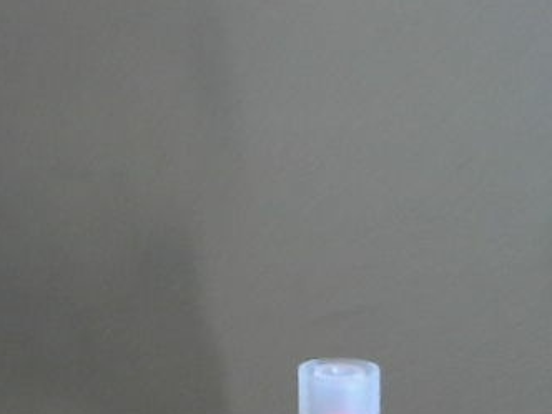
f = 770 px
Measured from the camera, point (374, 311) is 22 cm away.
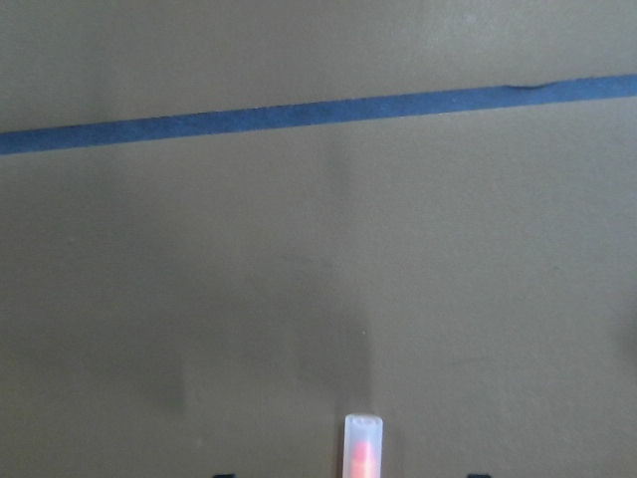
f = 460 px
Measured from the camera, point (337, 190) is 21 cm away.
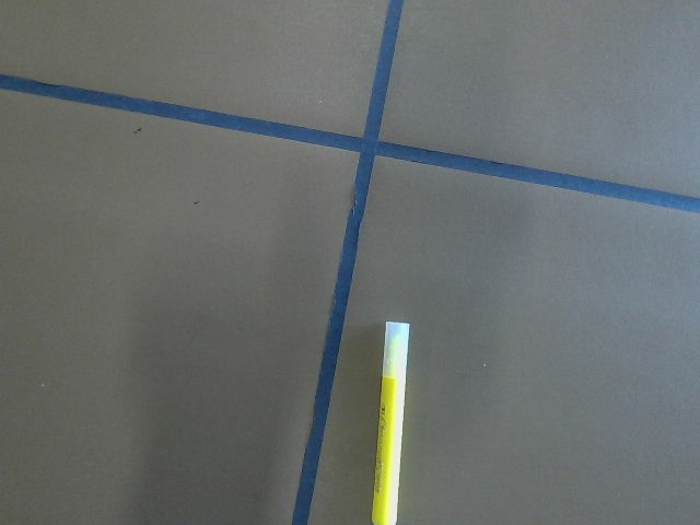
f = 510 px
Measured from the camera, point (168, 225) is 35 cm away.
